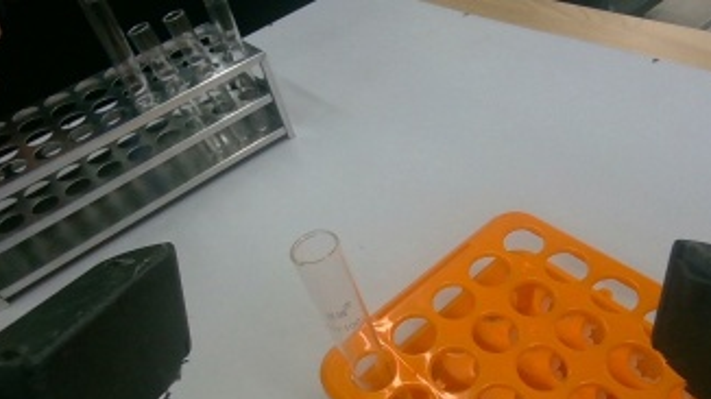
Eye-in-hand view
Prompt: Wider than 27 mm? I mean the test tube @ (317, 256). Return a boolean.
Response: false

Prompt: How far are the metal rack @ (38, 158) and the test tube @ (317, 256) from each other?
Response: About 268 mm, straight-line.

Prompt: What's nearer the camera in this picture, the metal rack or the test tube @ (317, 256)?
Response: Looks like the test tube.

